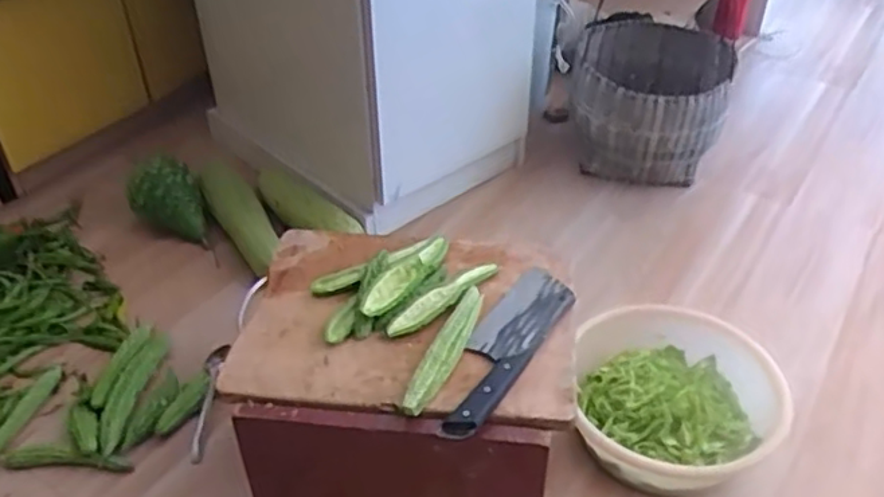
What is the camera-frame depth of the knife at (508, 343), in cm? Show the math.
Edge pixels: (554, 278), (441, 432)
Physical size across the line of sight ≈ 21.9 cm
Size in pixels = √((554 − 441)² + (432 − 278)²) = 191 px
Focal length ≈ 760 px
Depth = focal length × physical size ÷ size in pixels = 760 × 21.9 ÷ 191 = 87.1 cm
